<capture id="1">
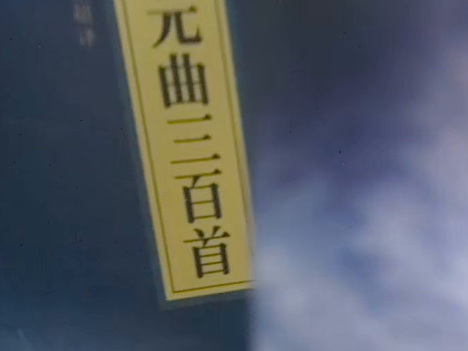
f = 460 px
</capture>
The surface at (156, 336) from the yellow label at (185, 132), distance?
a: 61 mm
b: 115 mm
a

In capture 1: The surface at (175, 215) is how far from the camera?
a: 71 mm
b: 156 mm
b

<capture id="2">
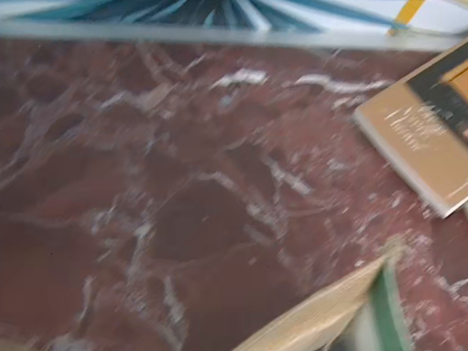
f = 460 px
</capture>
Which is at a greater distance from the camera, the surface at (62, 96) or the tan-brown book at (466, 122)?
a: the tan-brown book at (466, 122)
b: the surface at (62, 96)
b

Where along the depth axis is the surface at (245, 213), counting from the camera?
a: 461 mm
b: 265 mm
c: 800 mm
a

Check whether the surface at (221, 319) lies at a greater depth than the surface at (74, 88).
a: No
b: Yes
a

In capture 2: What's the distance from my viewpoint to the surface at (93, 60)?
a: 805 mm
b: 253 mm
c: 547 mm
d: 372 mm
c

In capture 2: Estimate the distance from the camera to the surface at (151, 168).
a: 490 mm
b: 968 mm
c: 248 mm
a

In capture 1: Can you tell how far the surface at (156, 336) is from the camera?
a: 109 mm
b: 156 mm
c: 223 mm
b

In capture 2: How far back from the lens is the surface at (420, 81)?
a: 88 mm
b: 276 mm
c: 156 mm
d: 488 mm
d

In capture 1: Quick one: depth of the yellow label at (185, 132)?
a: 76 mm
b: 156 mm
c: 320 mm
b

